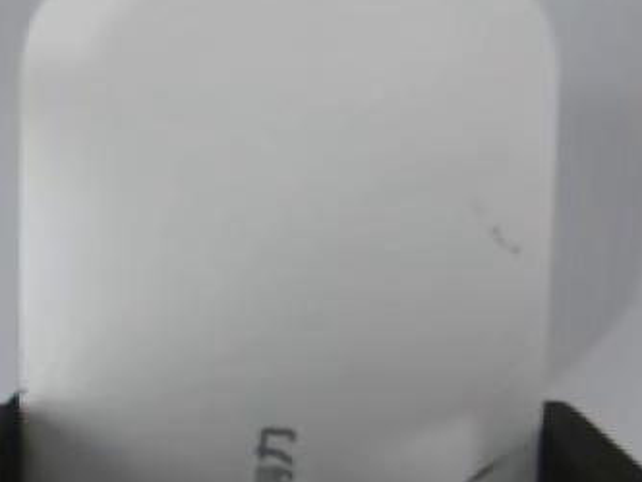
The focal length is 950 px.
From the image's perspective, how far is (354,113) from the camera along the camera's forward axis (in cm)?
10.2

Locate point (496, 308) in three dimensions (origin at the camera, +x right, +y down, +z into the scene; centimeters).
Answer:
(1.9, 0.7, 10.4)

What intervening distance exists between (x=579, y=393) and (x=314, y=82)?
0.420 feet

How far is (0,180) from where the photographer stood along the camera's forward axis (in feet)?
0.702

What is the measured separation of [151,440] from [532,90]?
57mm

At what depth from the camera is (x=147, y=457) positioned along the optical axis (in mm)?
106

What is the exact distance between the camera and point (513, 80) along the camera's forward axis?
0.334ft

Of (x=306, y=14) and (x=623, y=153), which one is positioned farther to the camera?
(x=623, y=153)

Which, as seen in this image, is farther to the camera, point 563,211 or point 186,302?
point 563,211

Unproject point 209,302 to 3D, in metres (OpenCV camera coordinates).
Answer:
(-0.012, 0.007, 0.104)

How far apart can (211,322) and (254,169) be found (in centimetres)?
1.8

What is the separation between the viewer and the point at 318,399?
10.5cm

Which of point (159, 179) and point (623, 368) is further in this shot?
point (623, 368)

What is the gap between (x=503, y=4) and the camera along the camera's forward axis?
101 millimetres

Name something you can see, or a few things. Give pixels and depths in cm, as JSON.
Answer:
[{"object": "eraser", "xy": [287, 281], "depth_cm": 10.4}]

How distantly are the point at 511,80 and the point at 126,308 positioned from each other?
0.159ft

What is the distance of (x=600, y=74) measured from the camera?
20.1 centimetres

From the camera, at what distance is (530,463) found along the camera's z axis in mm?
108
